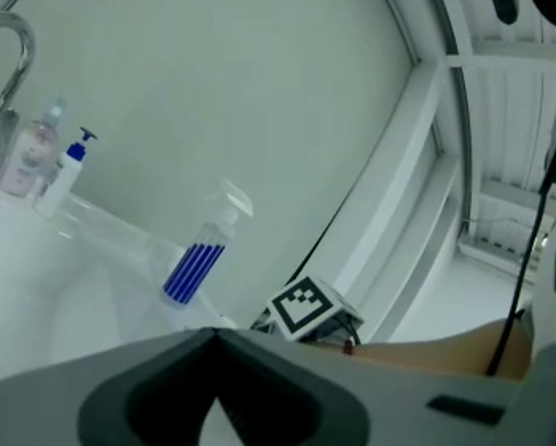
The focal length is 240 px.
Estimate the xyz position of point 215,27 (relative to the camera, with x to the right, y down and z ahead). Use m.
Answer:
(-0.165, -0.619, 0.609)

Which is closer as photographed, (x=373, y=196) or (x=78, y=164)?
(x=78, y=164)

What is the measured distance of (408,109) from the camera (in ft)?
4.50

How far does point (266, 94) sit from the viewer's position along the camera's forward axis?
0.82 m

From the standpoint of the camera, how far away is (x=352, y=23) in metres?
0.97

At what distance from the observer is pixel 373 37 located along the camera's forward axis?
1.10 m

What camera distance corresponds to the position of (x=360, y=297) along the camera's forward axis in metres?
1.97

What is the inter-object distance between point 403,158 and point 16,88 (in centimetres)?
156.7

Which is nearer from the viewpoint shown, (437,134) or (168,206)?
(168,206)

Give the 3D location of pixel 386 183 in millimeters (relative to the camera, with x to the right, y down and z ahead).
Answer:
(590, -203, 1294)

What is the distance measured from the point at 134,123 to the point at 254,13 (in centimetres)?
57.0

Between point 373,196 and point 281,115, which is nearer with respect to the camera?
point 281,115

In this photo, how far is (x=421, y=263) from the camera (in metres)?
2.55

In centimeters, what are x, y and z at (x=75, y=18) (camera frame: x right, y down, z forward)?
(-48.4, -53.7, 34.9)

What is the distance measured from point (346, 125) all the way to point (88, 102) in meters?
1.10

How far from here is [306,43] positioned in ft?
2.79

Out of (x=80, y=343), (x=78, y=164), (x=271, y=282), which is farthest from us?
(x=271, y=282)

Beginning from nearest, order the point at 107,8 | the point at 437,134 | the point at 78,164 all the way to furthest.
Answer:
1. the point at 78,164
2. the point at 107,8
3. the point at 437,134

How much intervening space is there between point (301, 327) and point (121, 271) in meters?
0.35

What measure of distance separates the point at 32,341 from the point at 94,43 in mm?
699

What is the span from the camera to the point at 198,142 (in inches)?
28.11

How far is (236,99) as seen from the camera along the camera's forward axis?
0.75 metres

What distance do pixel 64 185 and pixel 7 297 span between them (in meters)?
0.22
